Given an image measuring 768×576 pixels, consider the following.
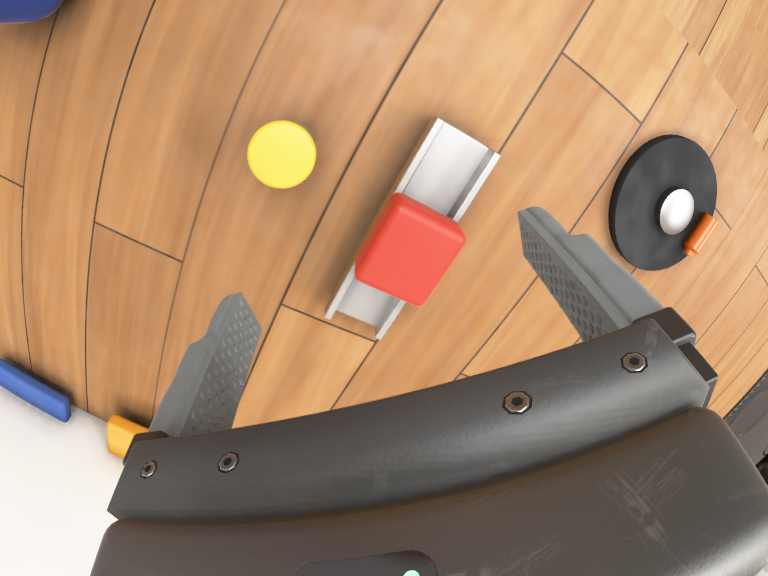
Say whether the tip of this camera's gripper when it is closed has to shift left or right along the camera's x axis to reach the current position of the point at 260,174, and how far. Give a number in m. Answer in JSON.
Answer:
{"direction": "left", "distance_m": 0.094}

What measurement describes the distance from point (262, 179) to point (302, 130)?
50mm

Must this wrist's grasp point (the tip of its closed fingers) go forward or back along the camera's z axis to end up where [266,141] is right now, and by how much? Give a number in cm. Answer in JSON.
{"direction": "forward", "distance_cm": 12.5}

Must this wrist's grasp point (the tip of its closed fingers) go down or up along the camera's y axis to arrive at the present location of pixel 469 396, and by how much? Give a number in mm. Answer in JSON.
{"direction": "down", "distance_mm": 23}

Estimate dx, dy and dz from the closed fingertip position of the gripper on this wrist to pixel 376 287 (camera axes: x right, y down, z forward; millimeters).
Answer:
(-5, 5, 187)

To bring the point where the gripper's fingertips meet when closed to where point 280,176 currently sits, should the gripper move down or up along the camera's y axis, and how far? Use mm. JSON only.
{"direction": "up", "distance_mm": 80}

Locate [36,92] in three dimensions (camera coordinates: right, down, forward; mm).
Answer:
(-375, -211, 277)

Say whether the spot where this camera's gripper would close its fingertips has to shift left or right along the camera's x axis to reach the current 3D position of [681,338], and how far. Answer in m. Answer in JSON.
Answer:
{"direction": "right", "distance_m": 0.063}

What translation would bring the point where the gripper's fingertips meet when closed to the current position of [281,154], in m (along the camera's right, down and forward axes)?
(-0.076, -0.095, 0.131)

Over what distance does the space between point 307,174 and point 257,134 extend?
5.0 centimetres

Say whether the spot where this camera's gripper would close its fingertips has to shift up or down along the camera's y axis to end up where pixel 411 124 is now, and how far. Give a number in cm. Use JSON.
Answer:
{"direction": "up", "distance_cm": 14.1}

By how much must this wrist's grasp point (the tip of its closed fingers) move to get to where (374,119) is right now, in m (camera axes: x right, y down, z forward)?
(-0.007, -0.145, 0.182)

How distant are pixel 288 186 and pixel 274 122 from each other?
0.05 meters

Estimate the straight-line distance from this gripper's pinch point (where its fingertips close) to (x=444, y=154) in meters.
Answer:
0.22

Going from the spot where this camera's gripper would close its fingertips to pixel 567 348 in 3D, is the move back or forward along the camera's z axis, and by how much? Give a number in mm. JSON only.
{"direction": "back", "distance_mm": 90}

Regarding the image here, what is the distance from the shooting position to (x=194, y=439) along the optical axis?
70 millimetres

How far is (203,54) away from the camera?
0.953ft

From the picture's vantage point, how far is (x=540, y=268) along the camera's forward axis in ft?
0.42

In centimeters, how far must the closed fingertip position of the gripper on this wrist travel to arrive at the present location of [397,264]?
17.6

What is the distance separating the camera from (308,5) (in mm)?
277
